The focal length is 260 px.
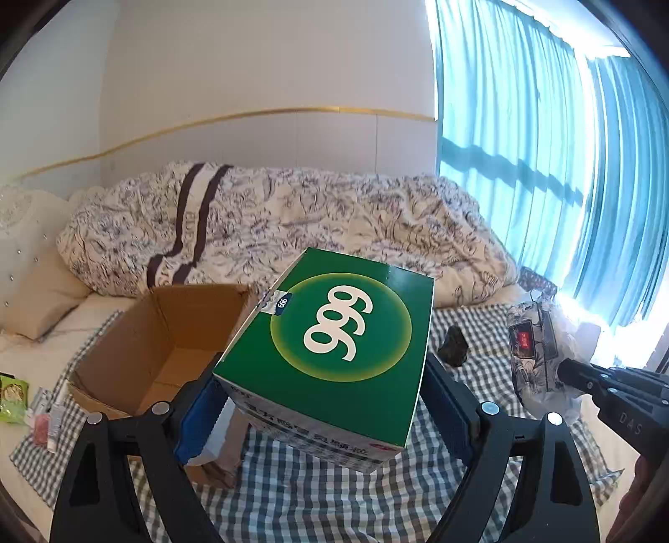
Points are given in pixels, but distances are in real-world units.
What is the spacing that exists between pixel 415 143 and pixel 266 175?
816 mm

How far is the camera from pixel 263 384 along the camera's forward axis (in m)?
0.084

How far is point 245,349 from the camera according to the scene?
95mm

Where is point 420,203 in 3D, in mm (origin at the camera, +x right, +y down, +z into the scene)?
(299, -258, 728)

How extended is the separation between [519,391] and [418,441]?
0.200 meters

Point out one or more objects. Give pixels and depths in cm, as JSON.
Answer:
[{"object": "checked cloth", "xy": [313, 501], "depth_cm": 23.3}, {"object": "open cardboard box", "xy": [167, 342], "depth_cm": 44.9}]

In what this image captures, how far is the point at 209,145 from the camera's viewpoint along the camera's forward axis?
111.2cm

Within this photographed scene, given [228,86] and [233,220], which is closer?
[233,220]

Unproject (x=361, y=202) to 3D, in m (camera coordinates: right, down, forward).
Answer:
(0.116, -0.260, 0.764)

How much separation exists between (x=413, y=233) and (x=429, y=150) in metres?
0.805

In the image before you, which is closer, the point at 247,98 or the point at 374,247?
the point at 374,247

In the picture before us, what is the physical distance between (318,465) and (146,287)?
578 millimetres

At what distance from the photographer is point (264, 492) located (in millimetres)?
240

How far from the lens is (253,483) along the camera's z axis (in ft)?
0.813

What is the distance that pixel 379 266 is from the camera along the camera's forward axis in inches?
5.25

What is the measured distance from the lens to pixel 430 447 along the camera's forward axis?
0.285 m

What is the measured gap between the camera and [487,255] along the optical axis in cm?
56.6
